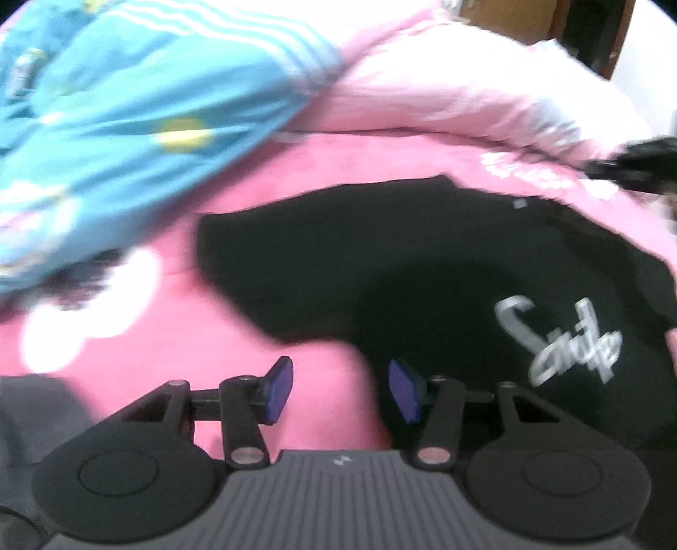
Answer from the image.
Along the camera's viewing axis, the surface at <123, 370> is 8.0 inches out.
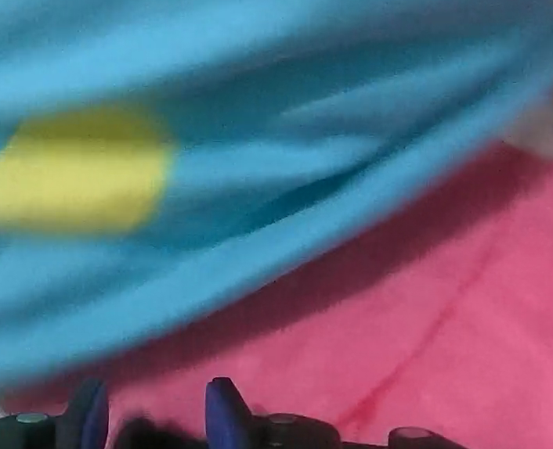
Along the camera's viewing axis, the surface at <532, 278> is 8.7 inches out.
